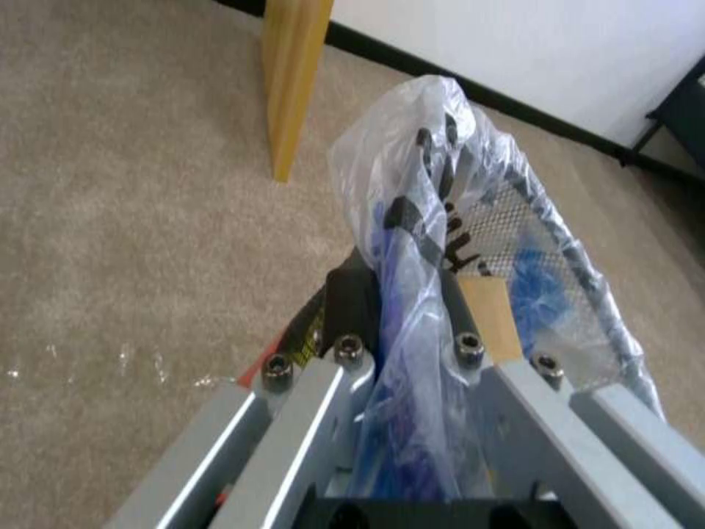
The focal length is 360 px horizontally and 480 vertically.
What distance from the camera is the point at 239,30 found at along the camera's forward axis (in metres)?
0.86

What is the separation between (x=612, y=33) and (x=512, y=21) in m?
0.41

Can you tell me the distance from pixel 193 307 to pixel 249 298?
0.251 ft

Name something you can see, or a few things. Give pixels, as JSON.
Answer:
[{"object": "bag", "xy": [440, 191]}]

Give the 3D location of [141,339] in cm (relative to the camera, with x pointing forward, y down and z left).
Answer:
(43.6, 7.0, 25.9)

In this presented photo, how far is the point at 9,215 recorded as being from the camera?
0.44m

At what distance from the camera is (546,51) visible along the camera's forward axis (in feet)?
3.92

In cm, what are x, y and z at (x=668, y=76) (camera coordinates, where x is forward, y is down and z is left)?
(138.2, -54.7, -124.1)

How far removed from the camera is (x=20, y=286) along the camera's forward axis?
41.0 centimetres

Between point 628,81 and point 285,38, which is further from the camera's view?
point 628,81

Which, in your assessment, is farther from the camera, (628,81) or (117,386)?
(628,81)

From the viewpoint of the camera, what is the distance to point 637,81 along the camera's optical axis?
135.8cm

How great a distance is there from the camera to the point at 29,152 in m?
0.49

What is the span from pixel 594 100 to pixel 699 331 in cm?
70.6

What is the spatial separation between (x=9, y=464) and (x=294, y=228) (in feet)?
1.35

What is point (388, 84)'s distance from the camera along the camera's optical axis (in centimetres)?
104.4

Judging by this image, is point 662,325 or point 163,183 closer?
point 163,183

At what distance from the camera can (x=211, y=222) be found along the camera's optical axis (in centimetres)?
56.0
